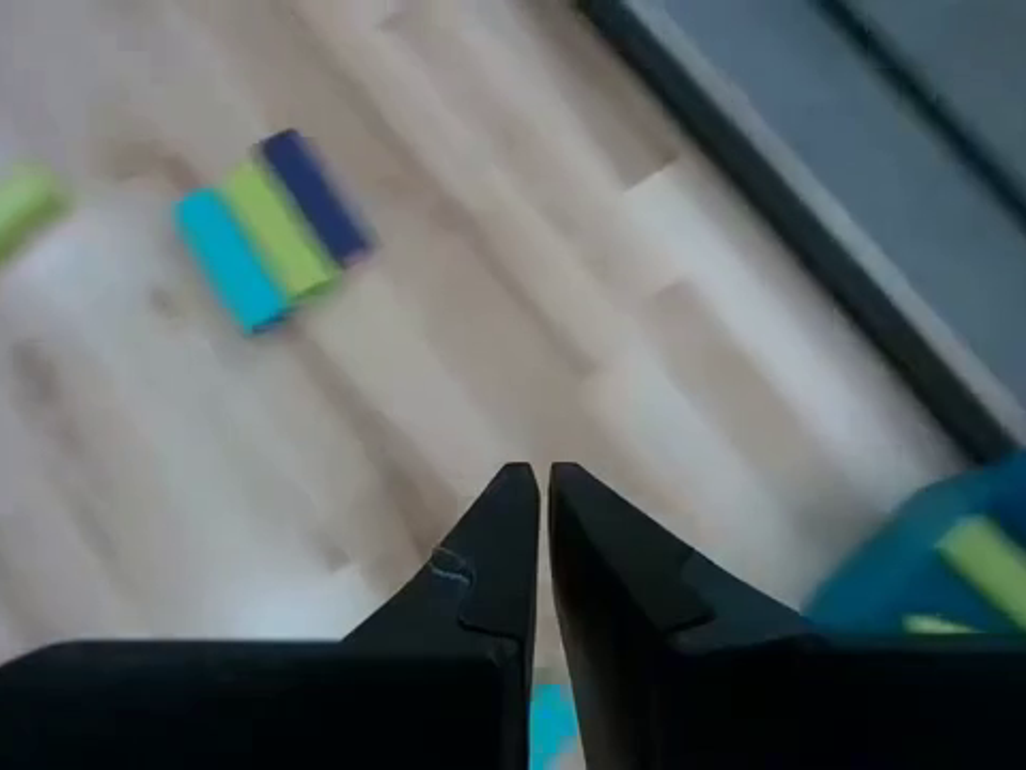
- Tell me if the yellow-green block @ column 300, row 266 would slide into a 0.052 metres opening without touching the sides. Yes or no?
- Yes.
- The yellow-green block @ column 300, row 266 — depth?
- 33.3 centimetres.
